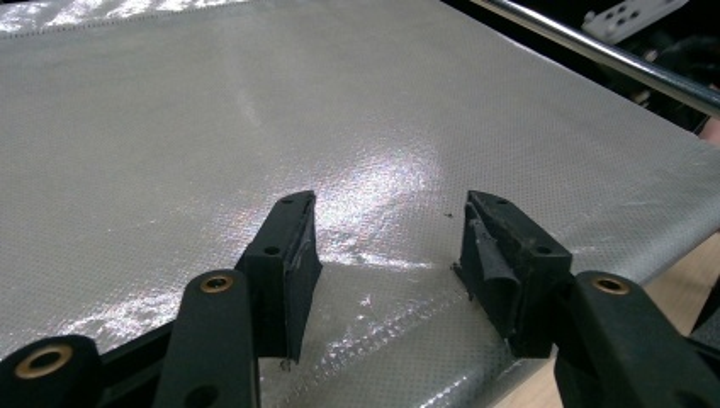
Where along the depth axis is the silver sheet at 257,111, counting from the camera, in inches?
9.1in
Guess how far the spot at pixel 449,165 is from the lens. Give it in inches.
7.8in
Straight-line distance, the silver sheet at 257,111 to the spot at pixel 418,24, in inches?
7.1in
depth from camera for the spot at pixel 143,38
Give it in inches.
11.9in
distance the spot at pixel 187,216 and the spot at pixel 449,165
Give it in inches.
5.3in
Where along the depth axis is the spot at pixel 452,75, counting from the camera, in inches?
10.4in
